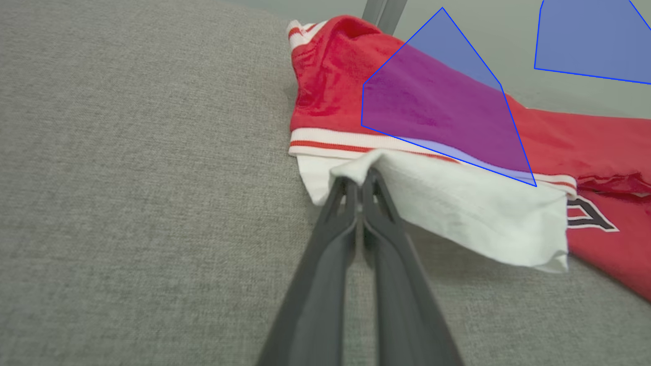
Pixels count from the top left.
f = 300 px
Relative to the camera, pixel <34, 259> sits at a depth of 11.5 cm.
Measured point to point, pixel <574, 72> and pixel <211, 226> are 92.3 cm apart.
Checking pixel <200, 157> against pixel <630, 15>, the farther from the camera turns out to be pixel <630, 15>.
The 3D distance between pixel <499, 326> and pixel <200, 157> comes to 16.8 cm.
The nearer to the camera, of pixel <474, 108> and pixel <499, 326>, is pixel <499, 326>.
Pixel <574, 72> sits 68.6 cm from the camera.
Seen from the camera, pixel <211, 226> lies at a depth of 13.7 cm.
